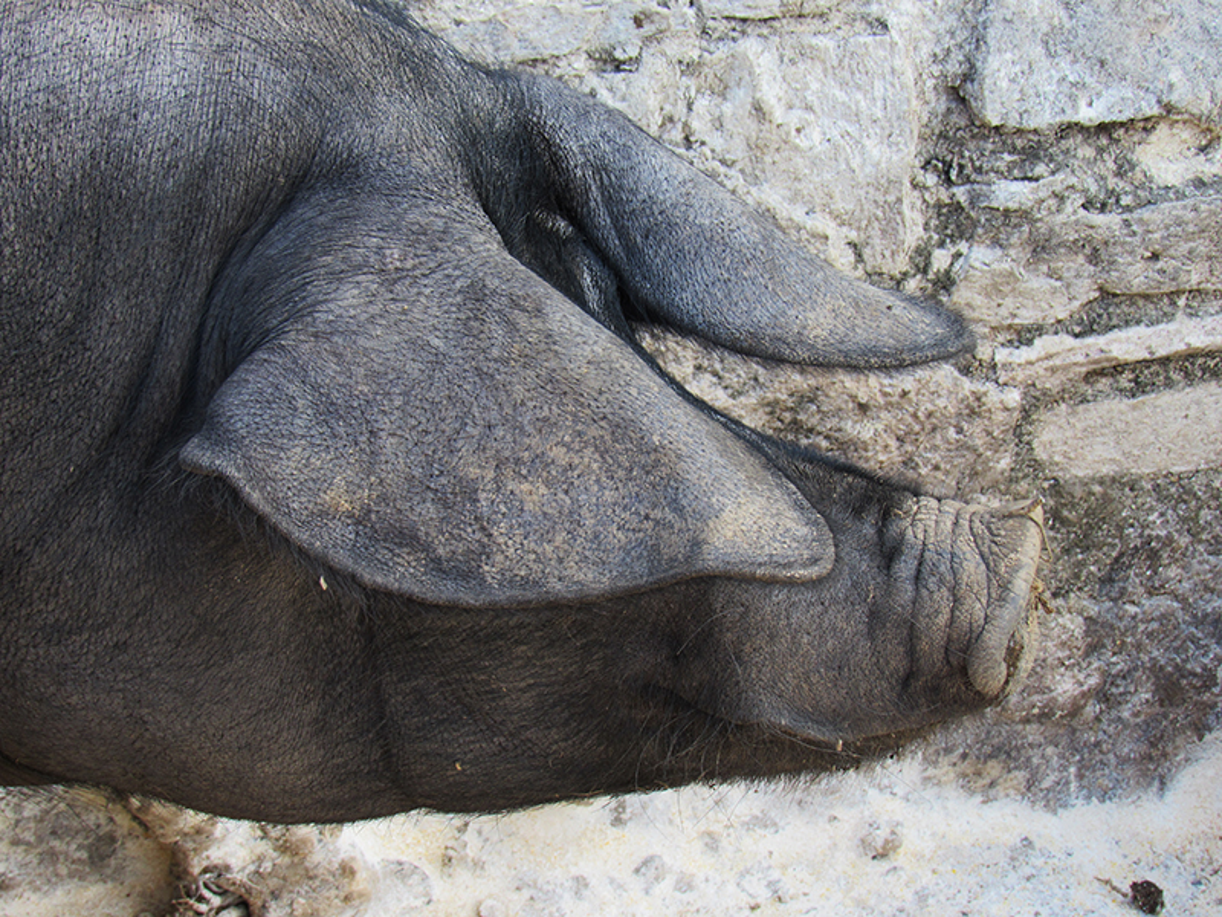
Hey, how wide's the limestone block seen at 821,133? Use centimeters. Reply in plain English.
The real width of the limestone block seen at 821,133 is roughly 15.0 centimeters.
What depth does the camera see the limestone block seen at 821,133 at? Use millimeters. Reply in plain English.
The limestone block seen at 821,133 has a depth from the camera of 867 millimeters.
